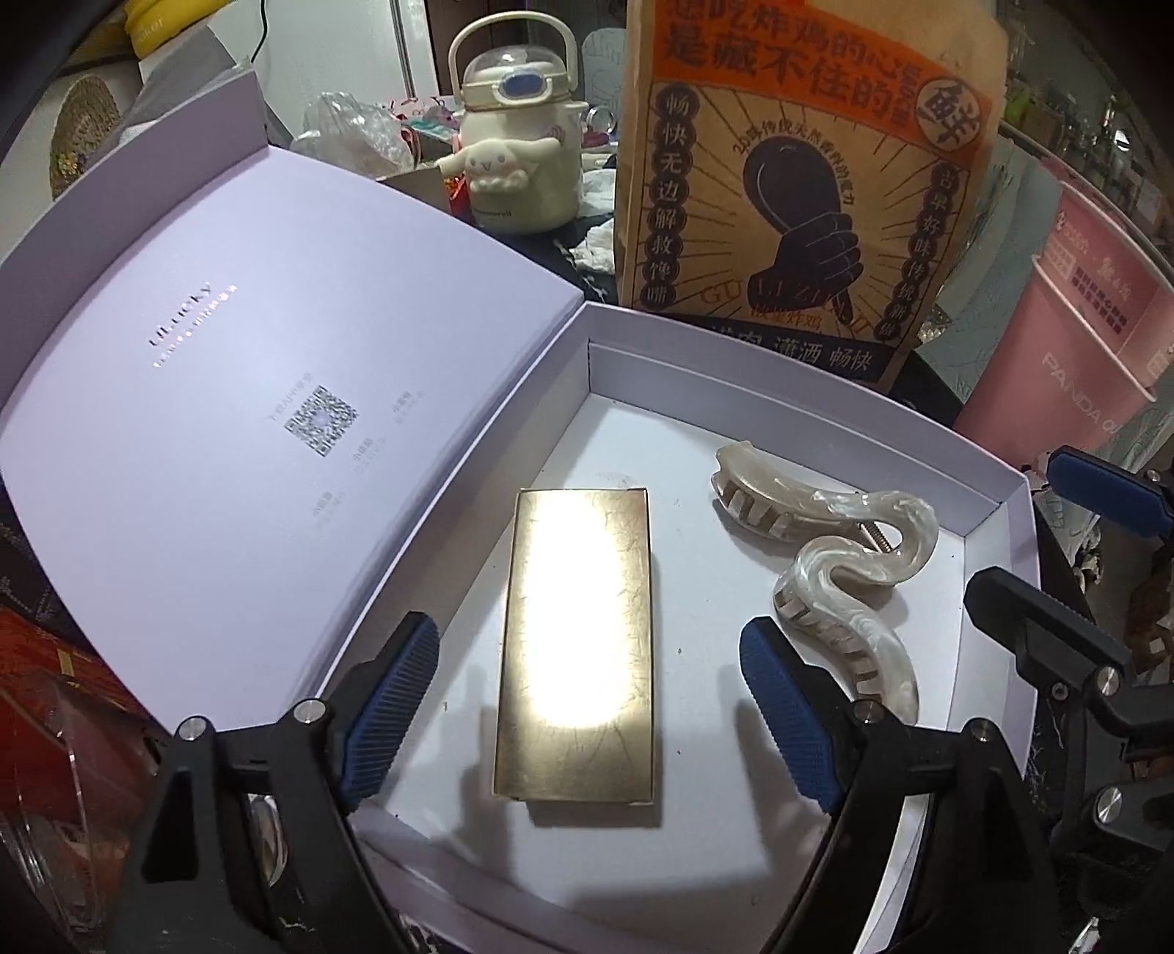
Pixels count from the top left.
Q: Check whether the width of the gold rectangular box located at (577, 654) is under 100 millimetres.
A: Yes
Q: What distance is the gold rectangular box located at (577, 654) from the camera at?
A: 4.8 inches
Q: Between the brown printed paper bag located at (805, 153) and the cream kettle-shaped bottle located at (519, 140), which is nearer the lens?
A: The brown printed paper bag
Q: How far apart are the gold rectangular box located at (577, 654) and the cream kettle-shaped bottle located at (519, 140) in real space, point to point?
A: 12.4 inches
